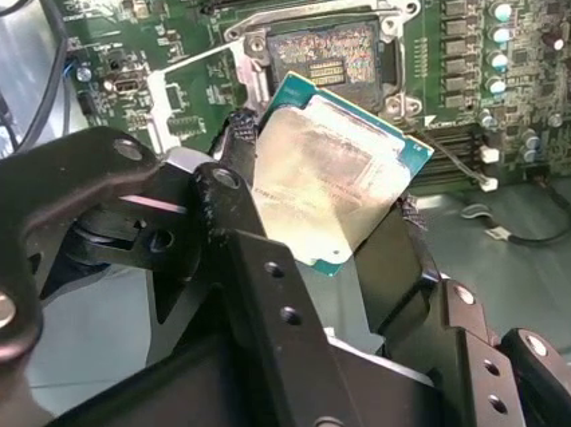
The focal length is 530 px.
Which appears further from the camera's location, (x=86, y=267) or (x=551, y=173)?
(x=551, y=173)

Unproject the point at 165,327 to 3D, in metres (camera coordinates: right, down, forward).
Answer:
(-0.023, 0.022, 0.100)

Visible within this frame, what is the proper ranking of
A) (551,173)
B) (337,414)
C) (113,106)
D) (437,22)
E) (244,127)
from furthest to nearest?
(551,173)
(113,106)
(437,22)
(244,127)
(337,414)

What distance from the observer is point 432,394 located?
0.291 ft

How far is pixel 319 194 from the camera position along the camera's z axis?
14.7 cm

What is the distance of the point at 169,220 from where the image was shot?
0.106 meters

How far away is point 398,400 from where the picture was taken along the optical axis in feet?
0.272

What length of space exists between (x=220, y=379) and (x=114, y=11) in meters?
0.256

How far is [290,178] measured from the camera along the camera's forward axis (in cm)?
14.4

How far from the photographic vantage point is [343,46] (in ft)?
0.928

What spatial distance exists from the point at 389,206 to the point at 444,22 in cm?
16.9

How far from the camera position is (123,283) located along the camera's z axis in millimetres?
321

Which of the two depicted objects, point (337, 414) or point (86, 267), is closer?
point (337, 414)

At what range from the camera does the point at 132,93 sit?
0.993 ft

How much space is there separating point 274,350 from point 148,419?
0.018 metres

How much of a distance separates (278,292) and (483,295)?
0.219 m

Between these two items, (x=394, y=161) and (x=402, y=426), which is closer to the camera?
(x=402, y=426)

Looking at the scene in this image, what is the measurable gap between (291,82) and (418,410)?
0.272 ft

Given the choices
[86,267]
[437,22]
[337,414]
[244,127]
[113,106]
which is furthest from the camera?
[113,106]

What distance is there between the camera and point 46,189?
8.2cm

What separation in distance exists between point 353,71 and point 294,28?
0.040m

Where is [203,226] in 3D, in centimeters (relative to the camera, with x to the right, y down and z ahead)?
(-1.5, 0.3, 10.0)

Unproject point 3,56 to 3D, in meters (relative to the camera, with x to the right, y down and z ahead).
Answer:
(-0.164, -0.091, 0.305)
